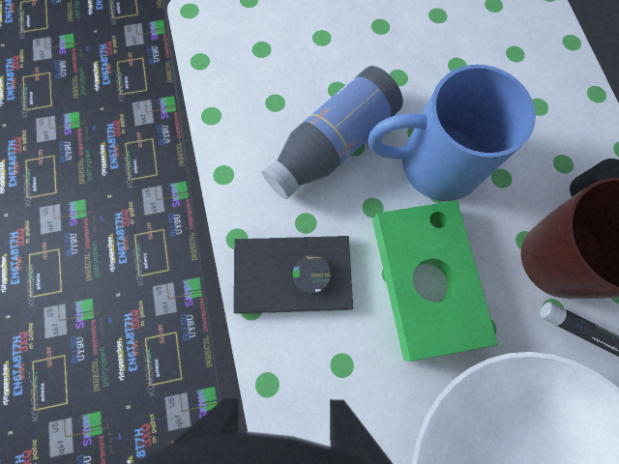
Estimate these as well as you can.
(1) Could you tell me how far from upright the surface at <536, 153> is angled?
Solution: approximately 90°
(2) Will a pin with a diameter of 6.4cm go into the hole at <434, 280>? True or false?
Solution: false
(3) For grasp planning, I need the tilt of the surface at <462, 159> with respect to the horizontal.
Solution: approximately 90°
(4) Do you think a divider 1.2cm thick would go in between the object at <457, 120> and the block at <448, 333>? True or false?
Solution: false
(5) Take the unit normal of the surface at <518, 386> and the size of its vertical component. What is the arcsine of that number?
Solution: approximately 49°
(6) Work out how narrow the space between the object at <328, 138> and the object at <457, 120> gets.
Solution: approximately 0.8cm
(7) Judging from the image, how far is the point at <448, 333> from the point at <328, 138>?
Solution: approximately 17.1cm
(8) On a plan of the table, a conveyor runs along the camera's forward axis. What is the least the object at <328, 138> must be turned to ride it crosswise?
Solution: approximately 44°
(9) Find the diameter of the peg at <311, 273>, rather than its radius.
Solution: approximately 2.9cm
